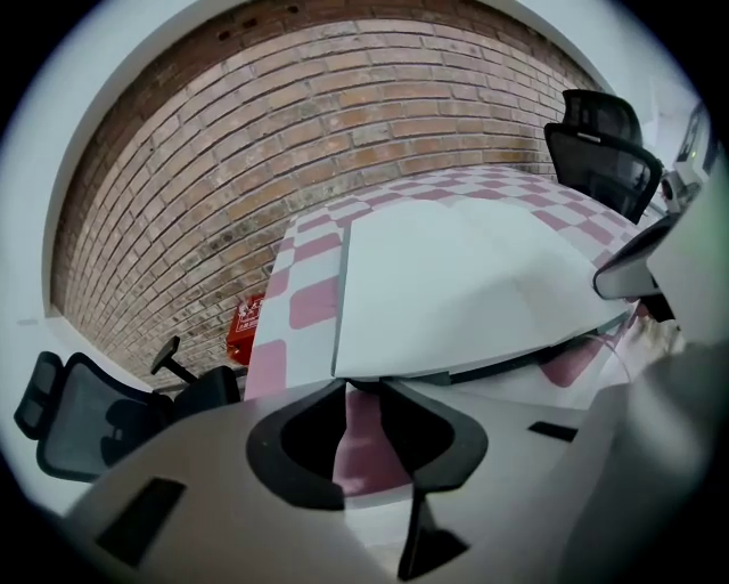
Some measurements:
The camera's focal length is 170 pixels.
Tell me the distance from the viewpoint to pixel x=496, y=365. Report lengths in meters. About 0.095 m
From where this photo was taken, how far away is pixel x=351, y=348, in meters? About 0.114 m
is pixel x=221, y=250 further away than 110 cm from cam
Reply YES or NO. NO
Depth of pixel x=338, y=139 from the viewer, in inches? About 14.8 in
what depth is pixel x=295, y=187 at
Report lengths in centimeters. About 43.6 cm
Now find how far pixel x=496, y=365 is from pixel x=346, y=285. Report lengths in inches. About 5.0 in
